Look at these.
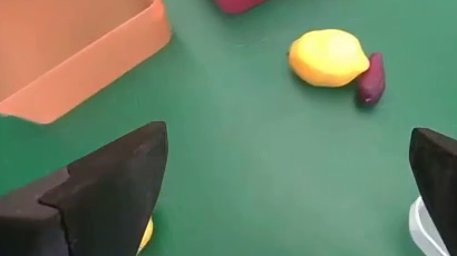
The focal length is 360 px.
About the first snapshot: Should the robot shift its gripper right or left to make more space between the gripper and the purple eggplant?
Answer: Left.
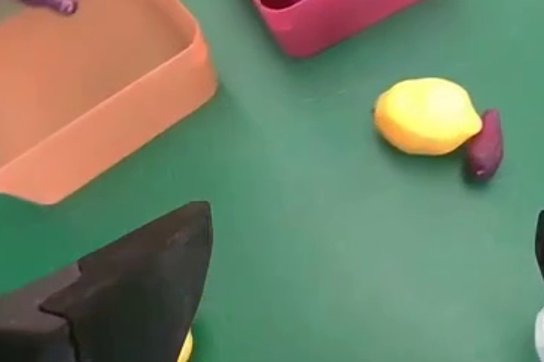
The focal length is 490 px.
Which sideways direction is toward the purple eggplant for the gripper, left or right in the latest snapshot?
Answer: Right.
